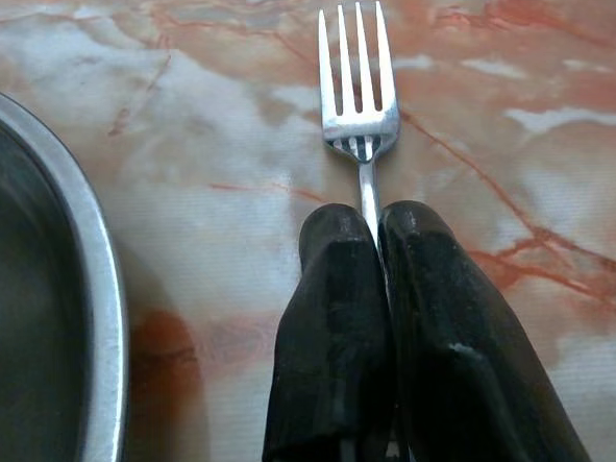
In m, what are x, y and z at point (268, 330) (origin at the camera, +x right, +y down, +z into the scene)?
(-0.009, 0.022, 0.095)

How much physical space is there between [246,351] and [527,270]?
0.238 feet

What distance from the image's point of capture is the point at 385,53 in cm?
12.3

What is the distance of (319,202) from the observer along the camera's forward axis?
11.9cm

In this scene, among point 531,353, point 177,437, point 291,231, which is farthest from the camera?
point 291,231

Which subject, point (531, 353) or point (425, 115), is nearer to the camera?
point (531, 353)

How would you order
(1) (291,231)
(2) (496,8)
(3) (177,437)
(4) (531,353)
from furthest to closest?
(2) (496,8), (1) (291,231), (3) (177,437), (4) (531,353)

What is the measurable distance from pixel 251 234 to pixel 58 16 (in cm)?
14.1

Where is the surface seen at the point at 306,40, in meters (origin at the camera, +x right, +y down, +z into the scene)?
(0.000, -0.075, 0.165)

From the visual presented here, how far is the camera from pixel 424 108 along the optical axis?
14.0cm

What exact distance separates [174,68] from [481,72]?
11.3 cm

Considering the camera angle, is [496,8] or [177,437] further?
[496,8]

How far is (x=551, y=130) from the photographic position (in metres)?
0.14

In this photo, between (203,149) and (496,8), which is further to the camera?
(496,8)

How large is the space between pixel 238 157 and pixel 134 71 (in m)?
0.06

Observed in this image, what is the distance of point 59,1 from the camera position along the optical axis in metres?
0.18

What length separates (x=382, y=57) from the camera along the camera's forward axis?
0.12 m

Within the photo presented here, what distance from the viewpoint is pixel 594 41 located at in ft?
0.55

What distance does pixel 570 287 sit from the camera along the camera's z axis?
0.10 meters

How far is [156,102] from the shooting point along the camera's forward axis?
0.14 meters

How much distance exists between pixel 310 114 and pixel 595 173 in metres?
0.09

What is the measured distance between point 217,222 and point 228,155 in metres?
0.03

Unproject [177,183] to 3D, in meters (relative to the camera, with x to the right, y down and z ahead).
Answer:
(-0.038, -0.014, 0.122)
